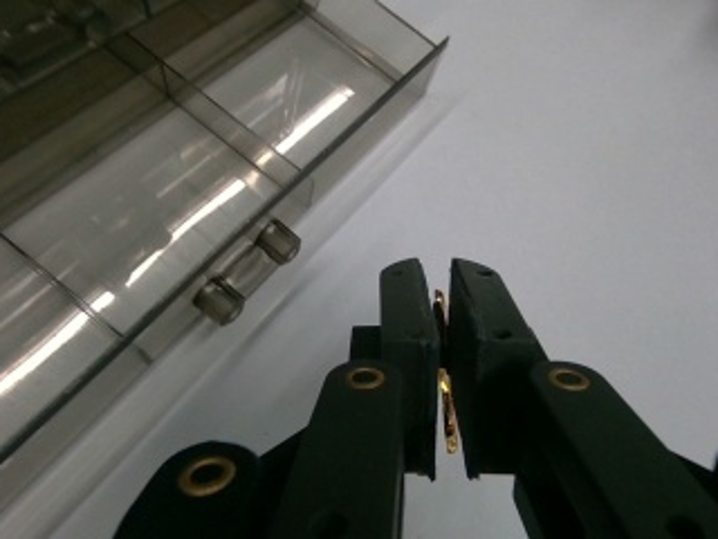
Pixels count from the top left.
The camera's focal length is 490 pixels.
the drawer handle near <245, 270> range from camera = 15 centimeters
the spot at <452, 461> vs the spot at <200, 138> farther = the spot at <200, 138>
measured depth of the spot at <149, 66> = 17 centimeters
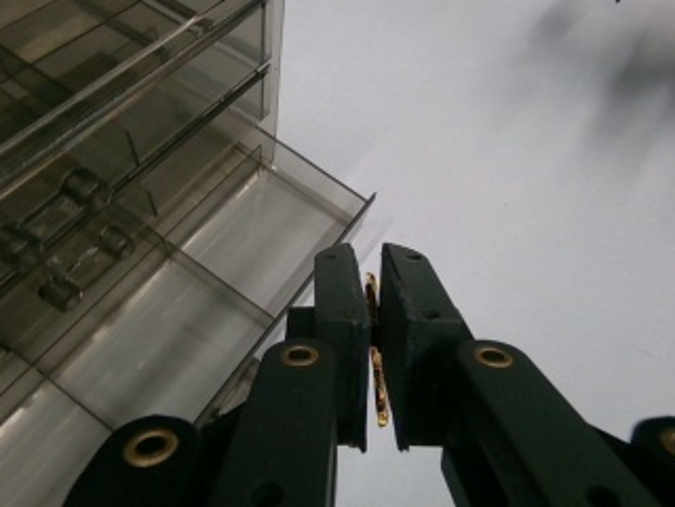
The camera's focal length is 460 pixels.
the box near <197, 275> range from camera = 22 centimeters
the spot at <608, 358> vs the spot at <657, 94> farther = the spot at <657, 94>
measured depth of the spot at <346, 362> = 8 centimeters
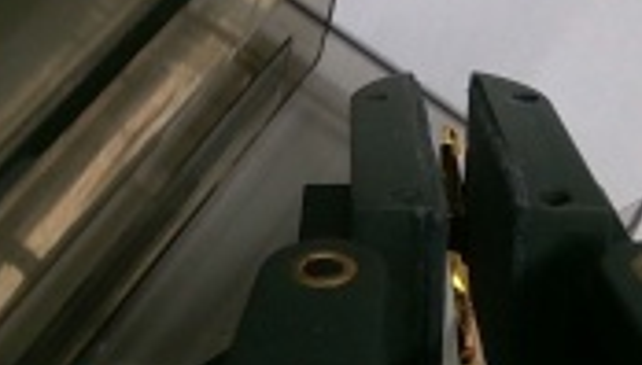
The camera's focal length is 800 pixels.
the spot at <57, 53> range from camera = 8 centimeters
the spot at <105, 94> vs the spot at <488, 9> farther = the spot at <488, 9>
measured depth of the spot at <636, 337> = 6 centimeters
